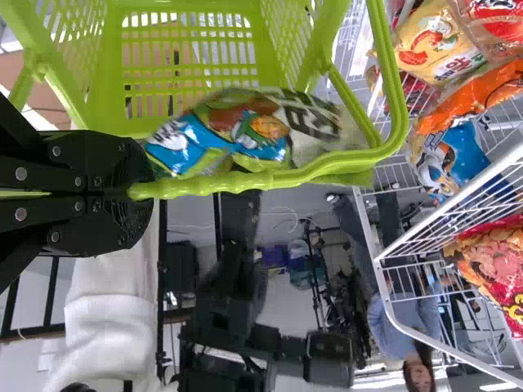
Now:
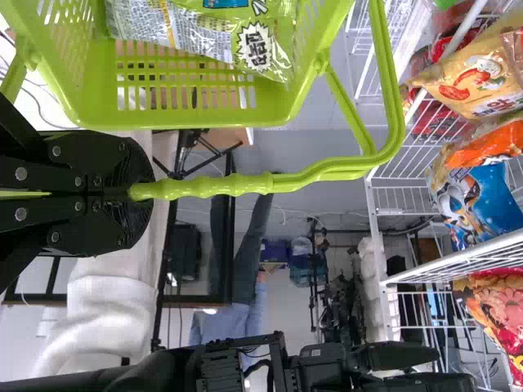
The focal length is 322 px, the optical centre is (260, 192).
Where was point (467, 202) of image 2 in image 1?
[444, 168]
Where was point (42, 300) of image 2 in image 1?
[39, 333]
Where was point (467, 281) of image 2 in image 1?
[455, 244]
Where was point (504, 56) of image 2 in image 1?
[452, 14]
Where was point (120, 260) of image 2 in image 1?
[116, 277]
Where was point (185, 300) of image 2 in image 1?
[185, 313]
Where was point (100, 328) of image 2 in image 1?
[100, 350]
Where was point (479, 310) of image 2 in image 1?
[470, 271]
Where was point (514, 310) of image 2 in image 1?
[501, 262]
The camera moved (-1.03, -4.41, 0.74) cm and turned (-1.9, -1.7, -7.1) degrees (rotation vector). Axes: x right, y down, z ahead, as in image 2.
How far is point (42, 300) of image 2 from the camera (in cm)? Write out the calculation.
Match in image 1: (39, 333)
Lens distortion: small
Without the rotation = (39, 333) rotated by (1.9, 1.7, 7.1) degrees = (41, 291)
Disparity in y = 291 - 300 = -9 px, too small to triangulate
Estimated depth ≈ 176.3 cm
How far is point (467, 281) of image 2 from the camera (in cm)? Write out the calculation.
Match in image 1: (455, 244)
Lens distortion: small
Without the rotation = (455, 244) rotated by (1.9, 1.7, 7.1) degrees = (460, 259)
Disparity in y = 259 - 281 = -22 px
Pixels from centre = 259 - 192 = 67 px
Depth = (focal length · move down - pixels from centre · move ahead) / disparity = (322 · (-4.41) - 67 · 0.74) / (-22) = (-1420.02 - 49.58) / (-22) = -1469.6 / (-22) = 66.8 cm
